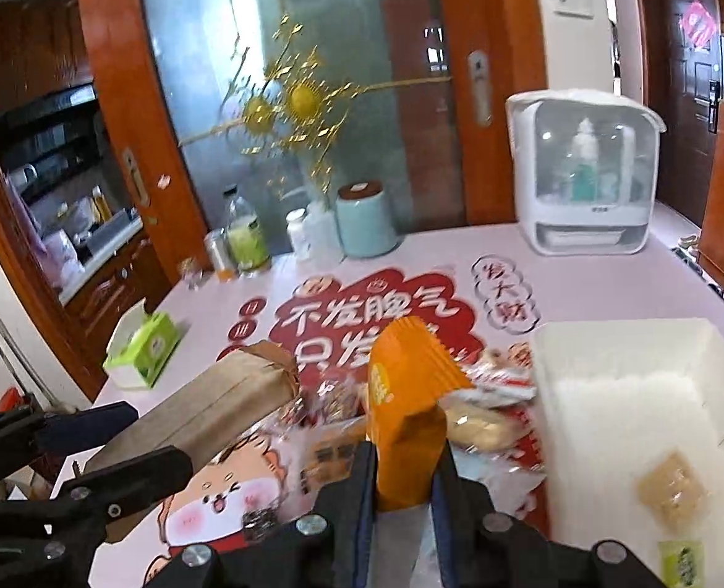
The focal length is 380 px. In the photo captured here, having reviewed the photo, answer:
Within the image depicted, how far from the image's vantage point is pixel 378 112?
70.5 centimetres

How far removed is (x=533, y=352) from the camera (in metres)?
0.33

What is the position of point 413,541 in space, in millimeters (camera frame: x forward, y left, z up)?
(98, -15, -76)

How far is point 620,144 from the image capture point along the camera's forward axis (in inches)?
19.10

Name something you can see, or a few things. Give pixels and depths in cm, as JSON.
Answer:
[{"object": "slim oat bar", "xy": [407, 421], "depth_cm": 8.5}, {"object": "bin", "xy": [635, 360], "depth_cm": 35.0}, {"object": "small green packet", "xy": [682, 564], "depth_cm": 16.7}, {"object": "tan packet", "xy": [672, 483], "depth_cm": 22.3}]

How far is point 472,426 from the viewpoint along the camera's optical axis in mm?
325

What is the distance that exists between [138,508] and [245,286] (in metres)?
0.70

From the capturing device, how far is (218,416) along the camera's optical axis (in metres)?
0.13

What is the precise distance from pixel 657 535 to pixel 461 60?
30.83 inches

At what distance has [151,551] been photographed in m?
0.31

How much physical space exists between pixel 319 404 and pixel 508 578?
1.342 ft

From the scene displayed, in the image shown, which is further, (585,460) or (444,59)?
(444,59)

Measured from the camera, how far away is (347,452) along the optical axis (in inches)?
13.10

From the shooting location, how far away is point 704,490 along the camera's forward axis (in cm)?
21.5

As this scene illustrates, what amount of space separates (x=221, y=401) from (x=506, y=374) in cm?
28.0

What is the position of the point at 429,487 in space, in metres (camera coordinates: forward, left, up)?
(0.091, -0.018, -0.052)

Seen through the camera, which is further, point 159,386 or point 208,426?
point 159,386
